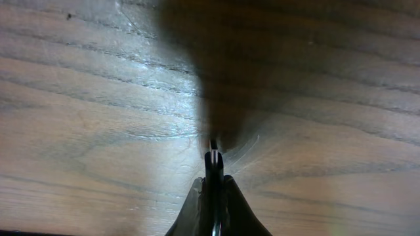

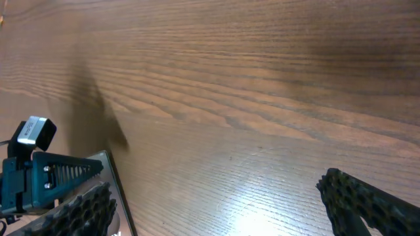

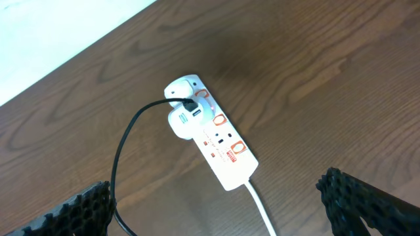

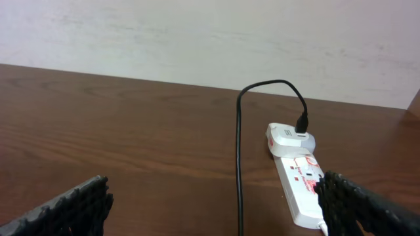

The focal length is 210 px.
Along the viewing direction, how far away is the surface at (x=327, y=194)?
Its depth is about 8.5 centimetres.
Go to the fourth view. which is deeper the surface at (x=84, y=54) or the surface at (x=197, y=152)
The surface at (x=84, y=54) is the more distant one.
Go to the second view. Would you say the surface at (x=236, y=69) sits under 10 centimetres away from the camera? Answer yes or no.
no
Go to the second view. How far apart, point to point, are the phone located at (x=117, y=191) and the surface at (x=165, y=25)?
Looks like 26.5 centimetres.
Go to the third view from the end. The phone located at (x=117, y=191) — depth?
32.7 centimetres.
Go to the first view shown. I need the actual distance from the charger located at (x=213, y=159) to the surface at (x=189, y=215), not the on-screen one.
Looks like 3.0 centimetres.
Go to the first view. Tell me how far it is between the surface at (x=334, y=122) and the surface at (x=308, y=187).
About 5.6 centimetres, straight-line.
